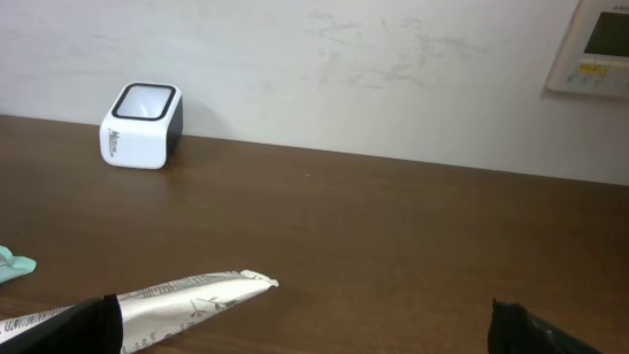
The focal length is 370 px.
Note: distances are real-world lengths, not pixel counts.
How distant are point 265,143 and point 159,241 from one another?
297mm

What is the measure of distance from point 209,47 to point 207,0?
2.58 inches

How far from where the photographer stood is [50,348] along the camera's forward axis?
0.226 ft

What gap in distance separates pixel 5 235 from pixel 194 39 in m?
0.363

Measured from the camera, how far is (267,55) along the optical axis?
57.2 centimetres

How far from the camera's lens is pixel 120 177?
0.485 m

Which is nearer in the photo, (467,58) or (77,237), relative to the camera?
(77,237)

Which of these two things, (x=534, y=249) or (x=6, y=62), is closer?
(x=534, y=249)

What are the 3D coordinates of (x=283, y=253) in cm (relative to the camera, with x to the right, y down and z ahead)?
(-3.3, 8.0, 38.6)

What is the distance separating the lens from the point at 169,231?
39.5 cm

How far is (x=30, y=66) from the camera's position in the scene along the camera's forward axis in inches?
23.26

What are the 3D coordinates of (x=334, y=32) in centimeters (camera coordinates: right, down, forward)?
(2.8, -21.2, 55.4)

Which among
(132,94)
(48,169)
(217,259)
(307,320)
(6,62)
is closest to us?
(307,320)

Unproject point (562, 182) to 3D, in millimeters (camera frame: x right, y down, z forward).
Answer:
(406, 9, 627)

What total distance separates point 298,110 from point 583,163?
0.477m

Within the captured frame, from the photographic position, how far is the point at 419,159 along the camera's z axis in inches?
25.15

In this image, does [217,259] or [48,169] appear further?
[48,169]

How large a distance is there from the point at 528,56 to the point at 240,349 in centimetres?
55.5

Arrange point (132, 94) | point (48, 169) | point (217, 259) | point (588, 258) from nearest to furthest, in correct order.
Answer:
point (217, 259), point (588, 258), point (48, 169), point (132, 94)

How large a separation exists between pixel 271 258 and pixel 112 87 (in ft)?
1.423

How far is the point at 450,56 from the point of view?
56.3 cm

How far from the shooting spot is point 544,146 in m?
0.621

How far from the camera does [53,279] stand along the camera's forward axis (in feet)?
1.036
